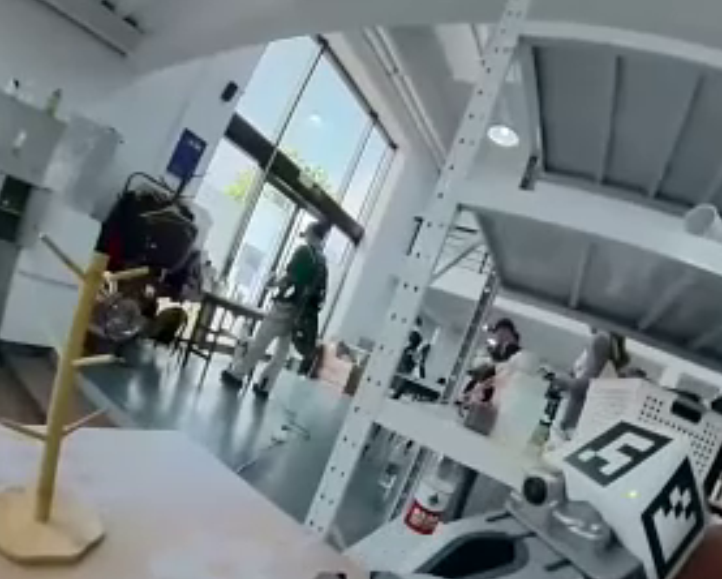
Depth reading at the point at x=129, y=217? Round it. Approx. 297 cm.
What depth does the camera see the point at x=217, y=142 at? Round it. Approx. 386 cm.
Depth estimate for the point at x=327, y=439, please. Round it. Approx. 297 cm.
depth of the mug tree at x=61, y=429
Round it. Approx. 37 cm.
